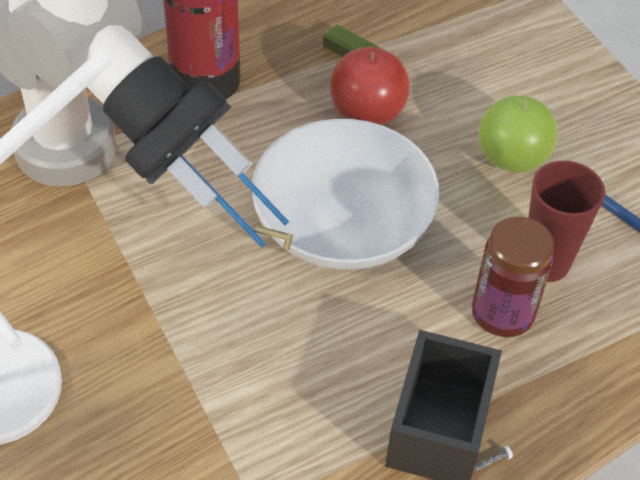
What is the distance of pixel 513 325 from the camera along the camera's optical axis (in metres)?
1.096

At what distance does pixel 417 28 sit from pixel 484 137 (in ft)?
0.720

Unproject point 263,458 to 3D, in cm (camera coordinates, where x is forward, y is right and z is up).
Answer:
(103.5, -4.9, -18.9)

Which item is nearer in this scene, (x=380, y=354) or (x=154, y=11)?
(x=380, y=354)

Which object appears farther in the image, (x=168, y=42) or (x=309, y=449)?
(x=168, y=42)

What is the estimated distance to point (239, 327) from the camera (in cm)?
111.7

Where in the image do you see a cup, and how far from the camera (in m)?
(566, 196), 1.131 m

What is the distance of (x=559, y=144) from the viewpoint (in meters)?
1.270

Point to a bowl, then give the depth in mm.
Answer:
(347, 192), 1216 mm

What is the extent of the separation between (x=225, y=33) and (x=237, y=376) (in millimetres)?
362

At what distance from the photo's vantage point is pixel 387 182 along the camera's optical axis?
3.992 ft

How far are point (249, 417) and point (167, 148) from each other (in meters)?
0.247

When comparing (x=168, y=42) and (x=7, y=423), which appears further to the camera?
(x=168, y=42)

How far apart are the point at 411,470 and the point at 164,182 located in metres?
0.400

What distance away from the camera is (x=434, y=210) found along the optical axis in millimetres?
1146

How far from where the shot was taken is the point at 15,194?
1.207 meters

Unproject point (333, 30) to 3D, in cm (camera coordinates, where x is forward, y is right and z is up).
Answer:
(134.5, 1.5, 23.5)

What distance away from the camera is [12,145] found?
867 mm

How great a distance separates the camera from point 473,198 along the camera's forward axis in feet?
4.006
